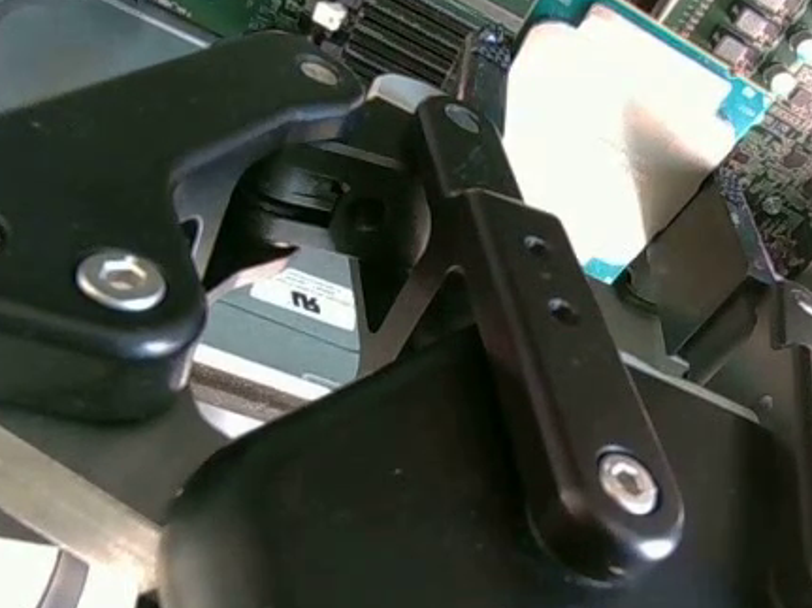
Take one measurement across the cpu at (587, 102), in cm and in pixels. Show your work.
Real size ≈ 4.2 cm
Opposite edges: (519, 41), (691, 195)
Size in pixels = √((691 - 519)² + (195 - 41)²) = 231 px
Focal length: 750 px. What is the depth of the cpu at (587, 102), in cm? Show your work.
Distance = focal length × real size / size in pixels = 750 × 4.2 / 231 = 13.6 cm
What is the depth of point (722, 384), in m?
0.111
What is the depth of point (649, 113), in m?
0.128
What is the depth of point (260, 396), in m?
0.184
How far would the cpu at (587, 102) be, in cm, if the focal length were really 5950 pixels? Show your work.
Distance = focal length × real size / size in pixels = 5950 × 4.2 / 231 = 108.2 cm
